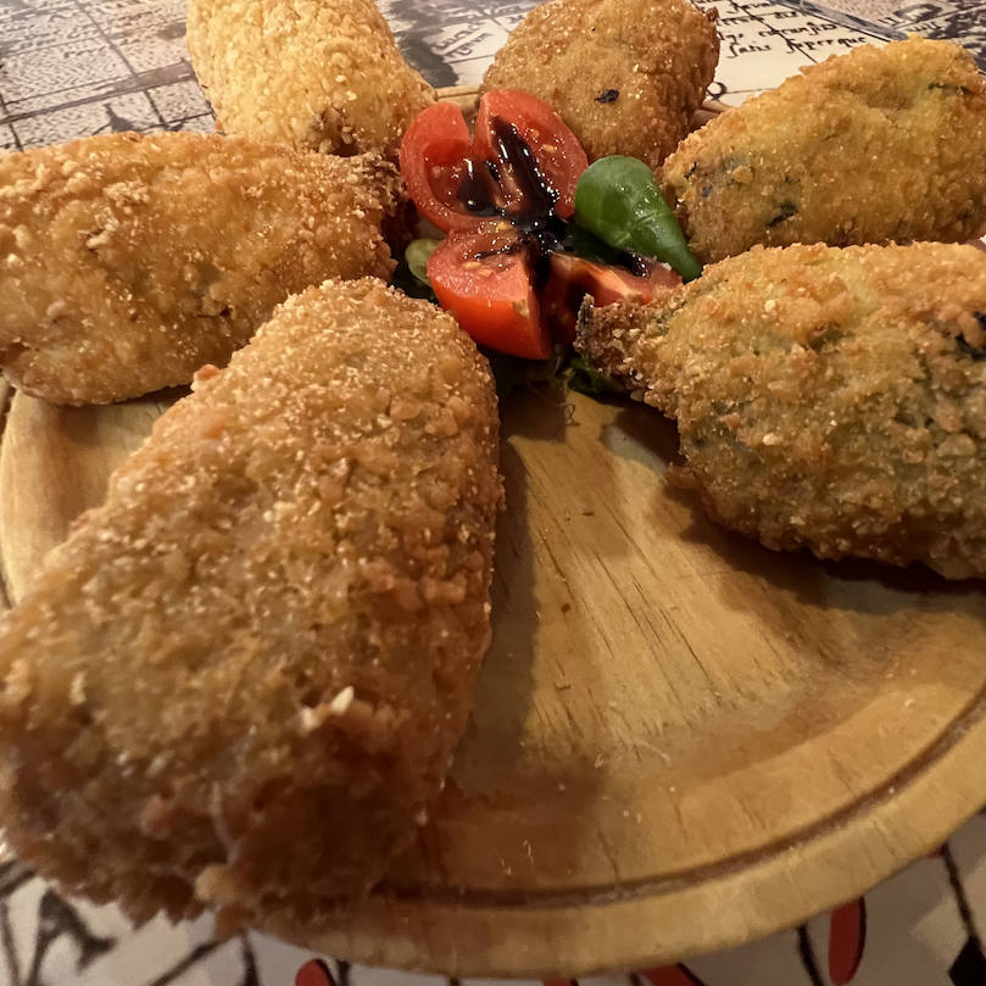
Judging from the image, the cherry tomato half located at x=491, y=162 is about four centimetres long.
